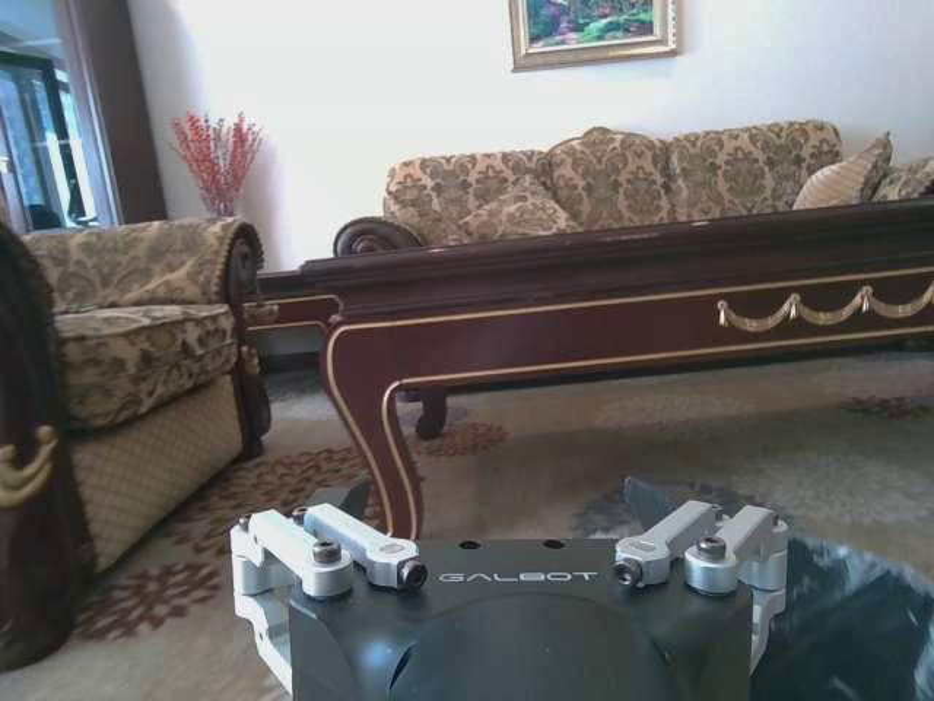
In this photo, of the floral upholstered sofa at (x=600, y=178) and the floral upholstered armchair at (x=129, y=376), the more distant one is the floral upholstered sofa.
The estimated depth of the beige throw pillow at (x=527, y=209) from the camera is 240cm.
